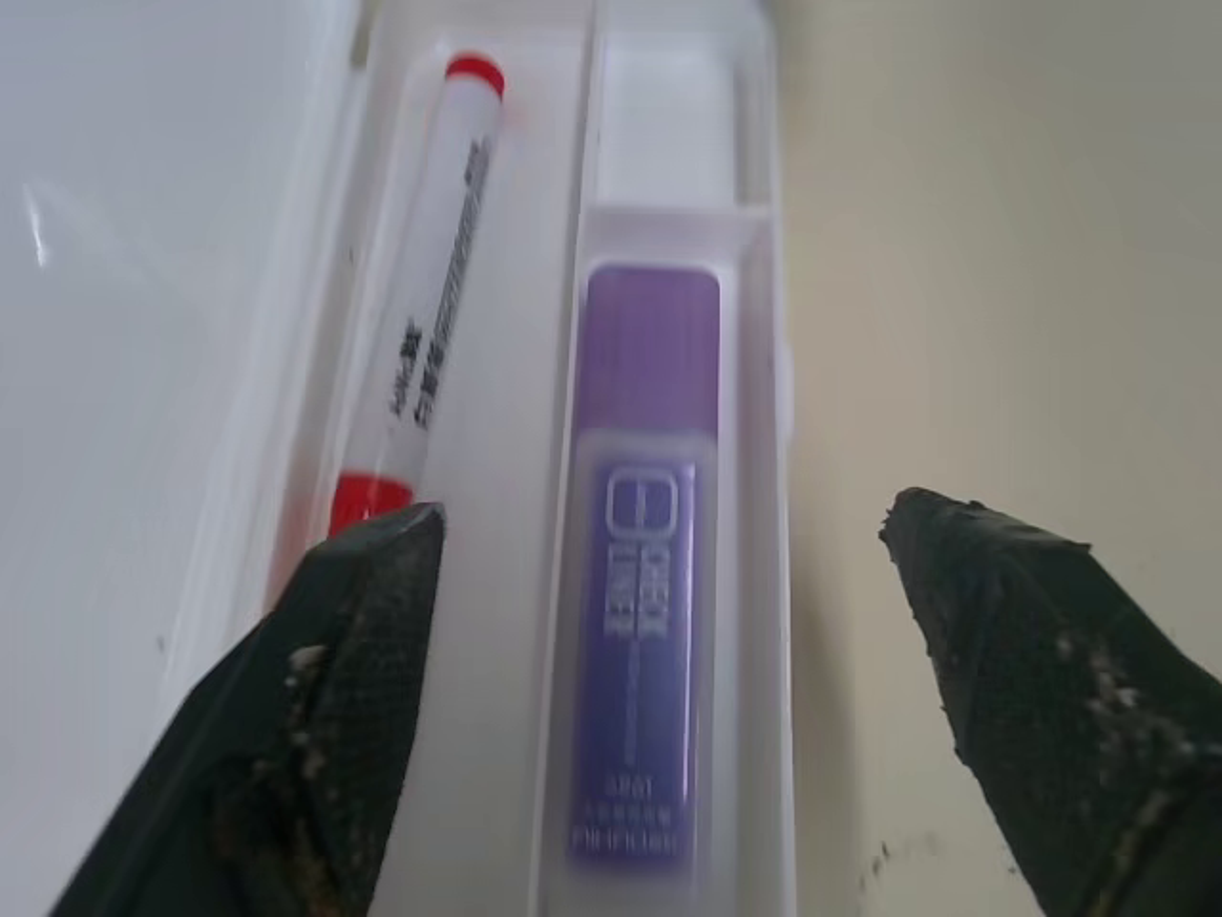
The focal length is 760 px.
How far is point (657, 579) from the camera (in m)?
0.123
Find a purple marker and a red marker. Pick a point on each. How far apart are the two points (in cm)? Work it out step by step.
Purple marker: pixel (642, 511), depth ≈ 12.7 cm
Red marker: pixel (388, 447), depth ≈ 13.6 cm
Offset across the image ≈ 4.6 cm
Depth offset = 13.6 - 12.7 = 0.9 cm
Straight-line distance = sqrt(offset across the image^2 + depth offset^2) = sqrt(4.6^2 + 0.9^2) = 4.7 cm
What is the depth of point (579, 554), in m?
0.127
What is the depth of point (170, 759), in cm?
6.0
